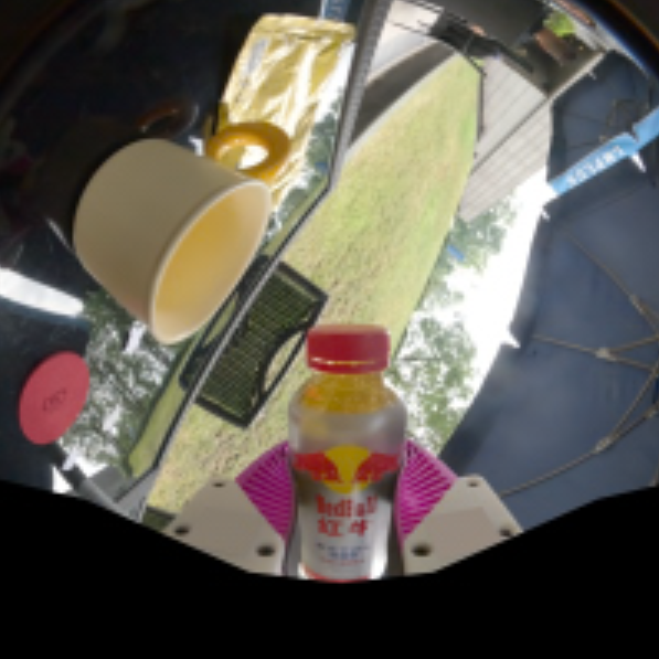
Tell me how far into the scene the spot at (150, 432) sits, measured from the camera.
0.41 m.
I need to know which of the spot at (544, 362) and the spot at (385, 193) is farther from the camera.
The spot at (385, 193).
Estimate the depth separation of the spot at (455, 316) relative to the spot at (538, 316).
3.23 m.
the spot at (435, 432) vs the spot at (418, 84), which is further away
The spot at (435, 432).
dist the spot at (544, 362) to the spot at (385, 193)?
2.81 m.
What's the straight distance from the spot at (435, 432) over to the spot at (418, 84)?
5.11 m.
